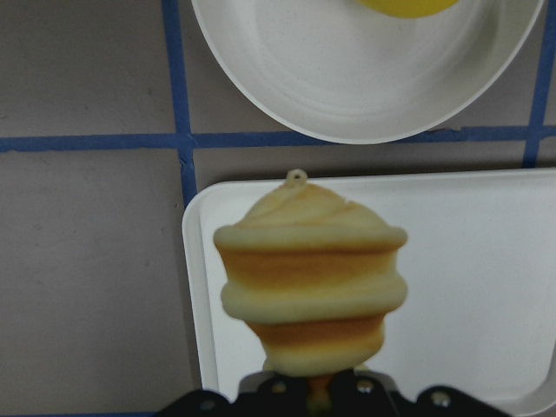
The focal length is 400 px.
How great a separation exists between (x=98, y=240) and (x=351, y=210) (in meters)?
0.237

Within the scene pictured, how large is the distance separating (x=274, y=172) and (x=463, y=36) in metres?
0.145

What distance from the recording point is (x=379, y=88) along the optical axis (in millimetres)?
256

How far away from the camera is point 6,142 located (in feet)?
0.873

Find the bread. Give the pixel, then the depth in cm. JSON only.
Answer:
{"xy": [308, 278], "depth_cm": 10.4}

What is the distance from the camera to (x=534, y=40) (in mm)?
254

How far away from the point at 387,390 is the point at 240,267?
0.186 feet

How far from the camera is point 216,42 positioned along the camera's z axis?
226 millimetres

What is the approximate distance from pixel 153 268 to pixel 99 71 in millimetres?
141

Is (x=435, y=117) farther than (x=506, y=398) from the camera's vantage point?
No

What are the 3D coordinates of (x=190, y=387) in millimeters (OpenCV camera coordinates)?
(-79, 154, 341)

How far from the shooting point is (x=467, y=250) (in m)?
0.302

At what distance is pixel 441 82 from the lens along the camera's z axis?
0.822 ft

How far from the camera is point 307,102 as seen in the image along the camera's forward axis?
25.4cm

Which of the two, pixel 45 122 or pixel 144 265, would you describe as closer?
pixel 45 122

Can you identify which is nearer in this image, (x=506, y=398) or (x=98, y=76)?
(x=98, y=76)

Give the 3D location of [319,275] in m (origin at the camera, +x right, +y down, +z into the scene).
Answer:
(0.009, 0.018, 0.105)

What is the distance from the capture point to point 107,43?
0.247 m

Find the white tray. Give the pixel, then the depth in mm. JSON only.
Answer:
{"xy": [469, 287], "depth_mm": 313}
